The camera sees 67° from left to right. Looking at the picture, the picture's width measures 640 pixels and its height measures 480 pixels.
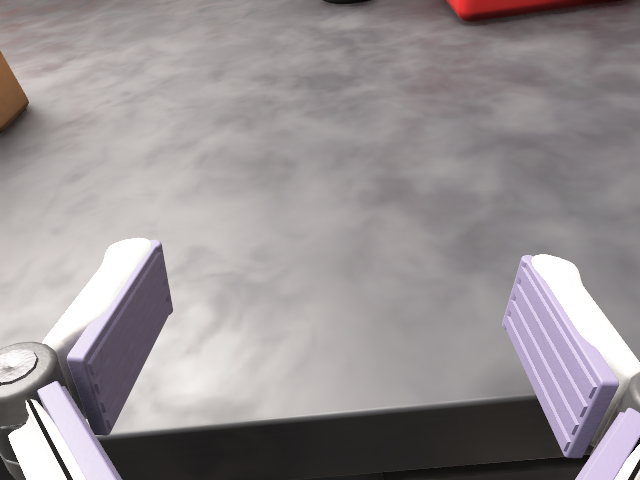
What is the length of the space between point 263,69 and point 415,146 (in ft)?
0.59

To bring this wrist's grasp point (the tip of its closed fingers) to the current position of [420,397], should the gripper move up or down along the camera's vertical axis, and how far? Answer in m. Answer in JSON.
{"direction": "down", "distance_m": 0.042}

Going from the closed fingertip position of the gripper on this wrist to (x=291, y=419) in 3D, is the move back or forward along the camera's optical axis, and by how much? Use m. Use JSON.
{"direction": "forward", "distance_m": 0.031}

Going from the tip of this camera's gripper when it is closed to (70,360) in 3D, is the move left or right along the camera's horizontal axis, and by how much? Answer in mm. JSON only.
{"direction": "left", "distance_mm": 53}

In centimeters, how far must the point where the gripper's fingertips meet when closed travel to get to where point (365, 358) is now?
5.7

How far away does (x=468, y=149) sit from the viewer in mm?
274

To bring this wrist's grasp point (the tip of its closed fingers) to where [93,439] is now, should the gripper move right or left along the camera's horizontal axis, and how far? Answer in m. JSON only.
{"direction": "left", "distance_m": 0.042}

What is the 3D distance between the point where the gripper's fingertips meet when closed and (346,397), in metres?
0.06

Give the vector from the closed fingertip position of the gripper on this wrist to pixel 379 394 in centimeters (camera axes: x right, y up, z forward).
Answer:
(1.6, -4.2, 3.3)

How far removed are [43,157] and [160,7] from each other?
0.34 m

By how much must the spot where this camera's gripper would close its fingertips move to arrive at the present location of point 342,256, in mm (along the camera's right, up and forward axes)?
(5, 4, 87)

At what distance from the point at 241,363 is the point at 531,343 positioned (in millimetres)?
109

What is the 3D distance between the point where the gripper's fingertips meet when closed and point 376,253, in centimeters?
8.8

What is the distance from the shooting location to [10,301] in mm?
230

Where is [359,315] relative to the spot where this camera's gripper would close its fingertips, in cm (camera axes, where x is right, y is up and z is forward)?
(1.1, -1.9, 6.0)

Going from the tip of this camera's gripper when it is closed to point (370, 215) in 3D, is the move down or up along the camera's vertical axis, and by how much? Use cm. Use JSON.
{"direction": "up", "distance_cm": 2.4}

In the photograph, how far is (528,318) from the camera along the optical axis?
0.12m

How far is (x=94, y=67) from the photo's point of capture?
459 mm

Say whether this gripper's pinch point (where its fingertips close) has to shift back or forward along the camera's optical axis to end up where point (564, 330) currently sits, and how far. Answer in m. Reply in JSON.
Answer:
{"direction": "back", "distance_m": 0.030}

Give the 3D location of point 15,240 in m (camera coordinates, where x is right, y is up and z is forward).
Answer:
(-0.168, 0.000, 0.267)
